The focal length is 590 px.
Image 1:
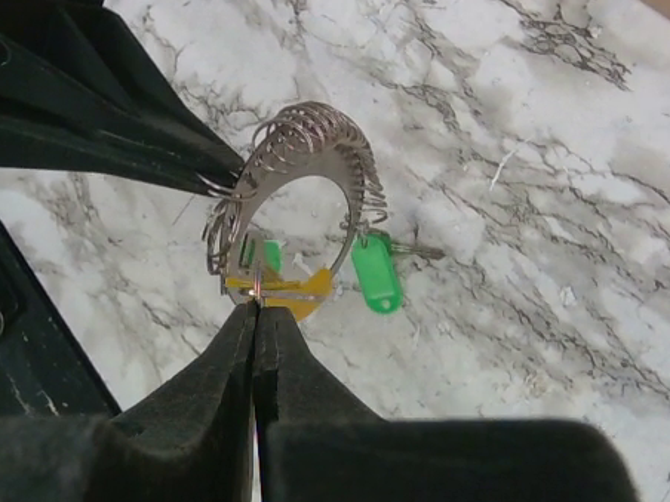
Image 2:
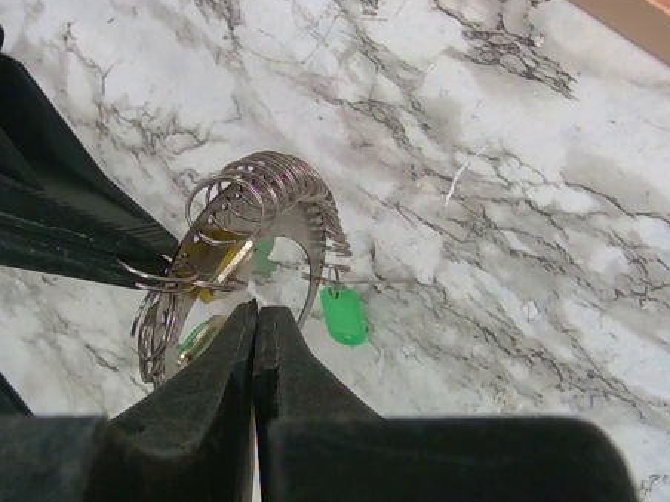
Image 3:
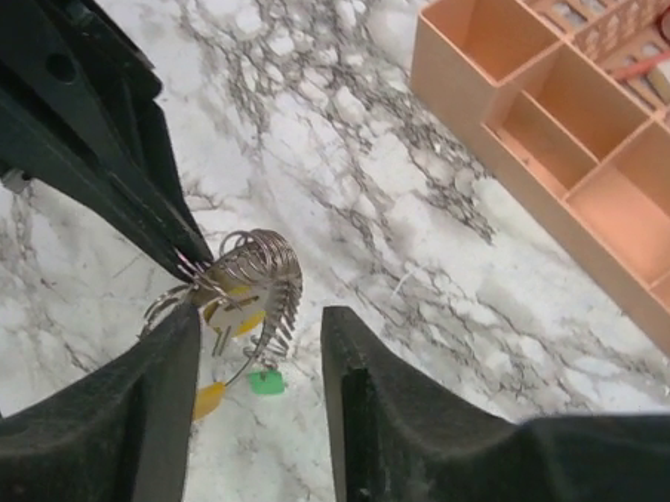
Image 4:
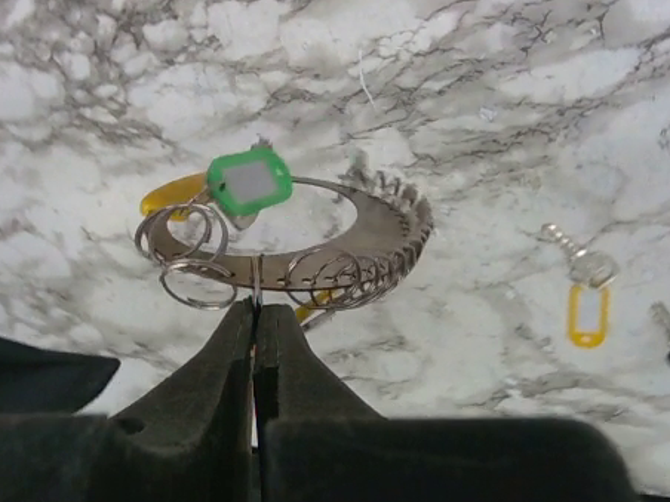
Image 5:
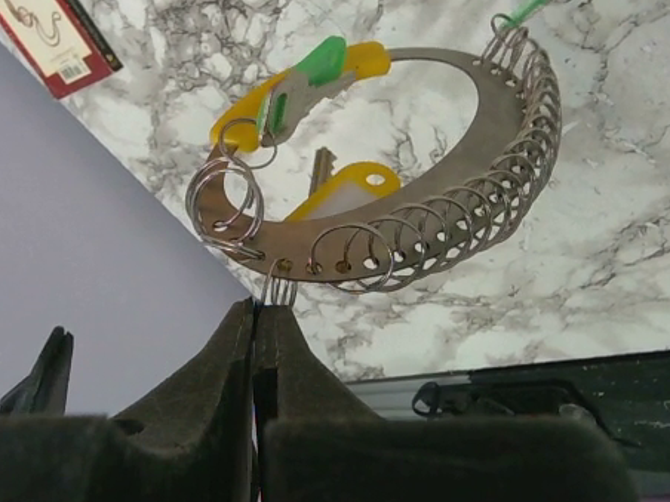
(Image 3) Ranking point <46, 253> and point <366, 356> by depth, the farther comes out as point <46, 253>.
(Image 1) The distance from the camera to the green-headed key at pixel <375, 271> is 33.5 cm.
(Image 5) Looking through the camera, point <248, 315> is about 13.3 cm away.
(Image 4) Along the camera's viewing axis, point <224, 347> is 10.9 cm out.
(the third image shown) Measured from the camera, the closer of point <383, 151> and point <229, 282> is point <229, 282>.
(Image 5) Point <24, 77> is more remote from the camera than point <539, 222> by 30.9 cm.
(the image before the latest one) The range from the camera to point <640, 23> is 33.3 cm.
